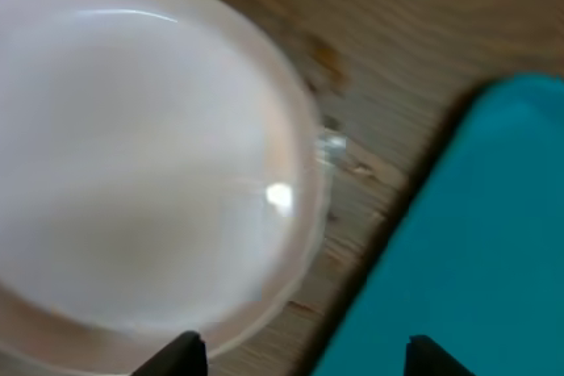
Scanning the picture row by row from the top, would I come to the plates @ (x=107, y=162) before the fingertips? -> Yes.
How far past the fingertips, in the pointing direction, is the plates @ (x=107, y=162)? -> 13.5 cm.
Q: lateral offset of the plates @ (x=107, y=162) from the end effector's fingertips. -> 10.2 cm to the left.
